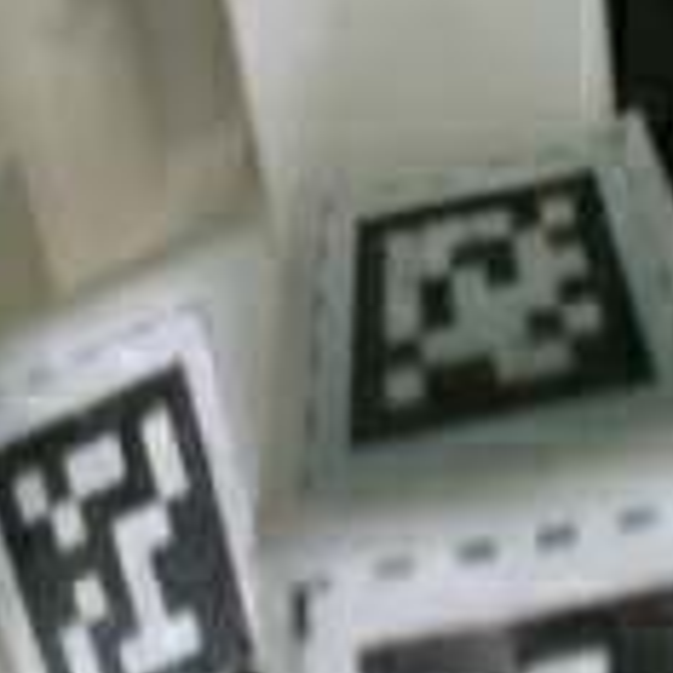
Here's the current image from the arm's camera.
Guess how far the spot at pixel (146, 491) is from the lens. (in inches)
4.3 in
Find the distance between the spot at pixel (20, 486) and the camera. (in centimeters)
10.7 cm
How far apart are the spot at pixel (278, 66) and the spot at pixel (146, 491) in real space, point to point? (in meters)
0.034 m
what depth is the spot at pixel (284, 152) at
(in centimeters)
9.1 cm
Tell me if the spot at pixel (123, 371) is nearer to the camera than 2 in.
No
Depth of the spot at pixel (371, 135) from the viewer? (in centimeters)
9.0 cm
